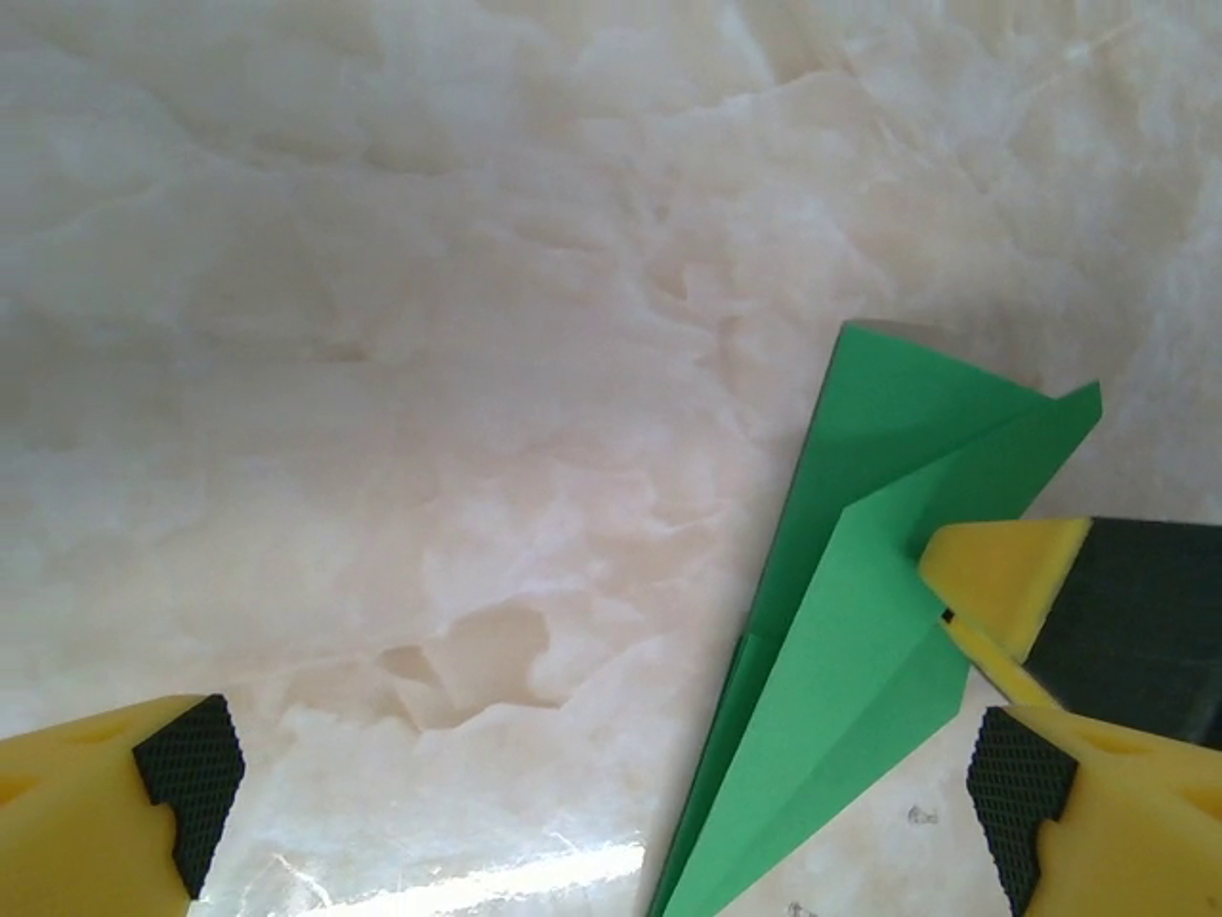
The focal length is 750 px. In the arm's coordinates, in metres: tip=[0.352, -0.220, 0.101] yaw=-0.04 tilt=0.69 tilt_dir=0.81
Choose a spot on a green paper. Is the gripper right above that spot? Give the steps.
Green paper: at (841, 633)
Where the gripper would land: (419, 628)
Offset right in the image: about 0.107 m
Offset up in the image: about -0.006 m
Image right, in the arm's axes = (cos(yaw), sin(yaw)) = (cos(-0.04), sin(-0.04)) = (0.999, -0.040)
Image up, in the arm's axes = (-sin(yaw), cos(yaw)) = (0.040, 0.999)
Move = offset right * image right + offset up * image up = 0.107 * (0.999, -0.040) + (-0.006) * (0.040, 0.999) = (0.107, -0.010) m
Target = tip + move = (0.352, -0.220) + (0.107, -0.010) = (0.459, -0.230) m
Distance to move = sqrt(0.107^2 + (-0.010)^2) = 0.107 m
Lined up (within 0.02 m)? 0.107 >= 0.02, so no
